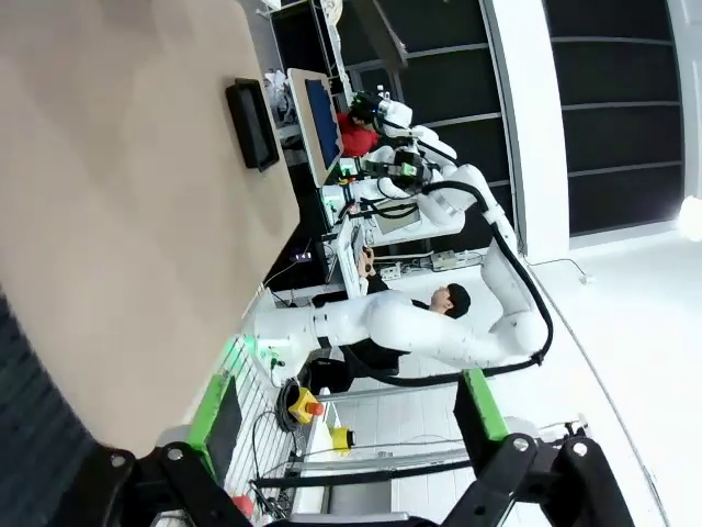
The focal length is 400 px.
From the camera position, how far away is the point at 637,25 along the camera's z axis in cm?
339.5

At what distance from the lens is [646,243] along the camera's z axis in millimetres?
4380

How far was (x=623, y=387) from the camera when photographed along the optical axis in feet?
8.740

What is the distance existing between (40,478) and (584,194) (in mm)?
5540

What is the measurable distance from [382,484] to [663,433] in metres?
2.576

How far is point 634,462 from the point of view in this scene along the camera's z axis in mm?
2031

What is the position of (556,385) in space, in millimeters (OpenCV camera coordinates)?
(1748, 986, 2959)

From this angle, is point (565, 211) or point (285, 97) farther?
point (565, 211)

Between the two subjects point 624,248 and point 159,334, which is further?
point 624,248

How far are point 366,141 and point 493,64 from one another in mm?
2124

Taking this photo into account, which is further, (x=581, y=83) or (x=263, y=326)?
(x=581, y=83)

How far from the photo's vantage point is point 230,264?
2.029ft

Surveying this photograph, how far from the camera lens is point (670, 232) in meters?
4.406

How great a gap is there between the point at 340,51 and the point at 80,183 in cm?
448.7

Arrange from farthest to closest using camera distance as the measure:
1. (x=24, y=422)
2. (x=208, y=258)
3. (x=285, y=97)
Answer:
(x=285, y=97)
(x=208, y=258)
(x=24, y=422)

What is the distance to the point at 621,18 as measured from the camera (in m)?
3.396

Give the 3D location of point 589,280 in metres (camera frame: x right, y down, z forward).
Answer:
(2.789, 0.129, 4.059)

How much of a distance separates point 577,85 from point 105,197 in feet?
16.782

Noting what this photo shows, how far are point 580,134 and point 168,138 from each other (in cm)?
505.2

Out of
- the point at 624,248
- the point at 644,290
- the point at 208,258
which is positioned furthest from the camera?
the point at 624,248

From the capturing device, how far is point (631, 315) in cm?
335.5

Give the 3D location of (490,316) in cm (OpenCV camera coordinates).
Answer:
(153.1, 51.5, 413.5)

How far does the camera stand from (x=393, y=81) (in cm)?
425.6
